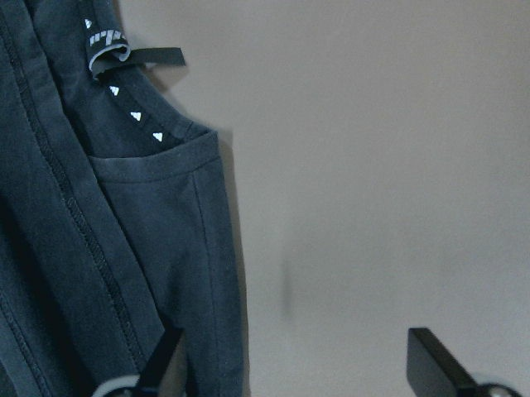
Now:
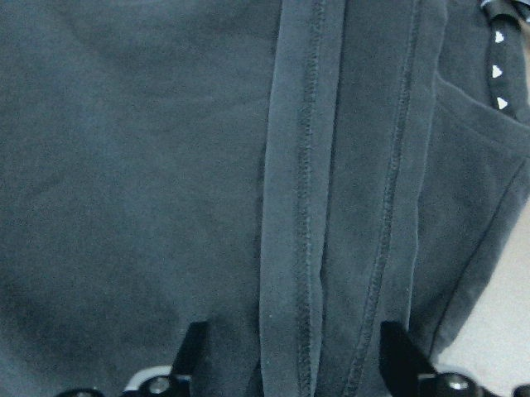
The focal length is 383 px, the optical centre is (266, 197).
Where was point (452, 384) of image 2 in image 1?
on the gripper
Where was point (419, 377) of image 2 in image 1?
on the gripper
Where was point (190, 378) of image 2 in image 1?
on the gripper
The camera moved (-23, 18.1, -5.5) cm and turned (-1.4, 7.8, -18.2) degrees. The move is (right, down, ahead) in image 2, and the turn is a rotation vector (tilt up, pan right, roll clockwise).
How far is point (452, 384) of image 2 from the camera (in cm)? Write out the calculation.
In image 1: it moves with the camera, so can't triangulate
Depth by eye ≈ 10.6 cm
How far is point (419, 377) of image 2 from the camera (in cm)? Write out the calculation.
In image 1: it moves with the camera, so can't triangulate
Depth by eye ≈ 11.3 cm
